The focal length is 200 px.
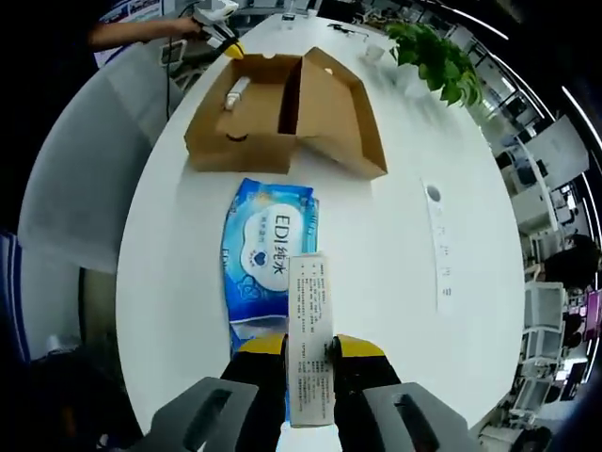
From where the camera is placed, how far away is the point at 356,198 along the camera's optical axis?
1.052 ft

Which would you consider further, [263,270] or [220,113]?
[220,113]

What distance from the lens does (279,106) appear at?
0.341 m

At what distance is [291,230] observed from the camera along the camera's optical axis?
0.247m

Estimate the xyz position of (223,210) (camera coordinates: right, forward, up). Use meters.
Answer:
(-0.127, 0.271, 0.046)

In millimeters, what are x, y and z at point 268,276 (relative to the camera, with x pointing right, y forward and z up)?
(-48, 227, -40)

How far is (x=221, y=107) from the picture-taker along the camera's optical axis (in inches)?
11.86

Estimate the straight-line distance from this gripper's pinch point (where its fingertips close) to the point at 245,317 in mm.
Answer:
123

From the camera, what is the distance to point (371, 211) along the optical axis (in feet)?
1.050

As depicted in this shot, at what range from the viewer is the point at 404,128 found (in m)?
0.413

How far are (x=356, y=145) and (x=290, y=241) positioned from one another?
0.222 m

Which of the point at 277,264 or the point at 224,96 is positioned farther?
the point at 224,96

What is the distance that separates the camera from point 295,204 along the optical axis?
0.847ft

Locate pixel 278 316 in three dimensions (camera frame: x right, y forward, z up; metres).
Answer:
(-0.035, 0.211, -0.084)

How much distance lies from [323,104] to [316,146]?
127mm

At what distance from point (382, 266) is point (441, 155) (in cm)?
38.9

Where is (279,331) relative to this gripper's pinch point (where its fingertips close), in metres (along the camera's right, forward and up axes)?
(-0.045, 0.079, -0.045)

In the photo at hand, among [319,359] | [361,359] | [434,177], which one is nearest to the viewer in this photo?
[361,359]

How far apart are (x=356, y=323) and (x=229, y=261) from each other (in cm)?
19.6

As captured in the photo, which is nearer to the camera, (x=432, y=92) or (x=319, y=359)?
(x=319, y=359)

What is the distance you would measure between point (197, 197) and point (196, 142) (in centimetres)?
8.9

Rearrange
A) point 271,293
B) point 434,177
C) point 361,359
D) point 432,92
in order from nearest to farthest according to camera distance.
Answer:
1. point 361,359
2. point 271,293
3. point 434,177
4. point 432,92

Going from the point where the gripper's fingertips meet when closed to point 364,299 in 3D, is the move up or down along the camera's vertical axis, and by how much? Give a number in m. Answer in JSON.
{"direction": "down", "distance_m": 0.030}

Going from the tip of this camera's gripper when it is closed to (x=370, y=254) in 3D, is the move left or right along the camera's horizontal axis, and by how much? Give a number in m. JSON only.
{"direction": "right", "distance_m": 0.082}

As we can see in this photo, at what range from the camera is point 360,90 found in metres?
0.353

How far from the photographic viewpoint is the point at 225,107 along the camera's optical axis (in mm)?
309

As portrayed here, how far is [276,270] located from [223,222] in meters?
0.110
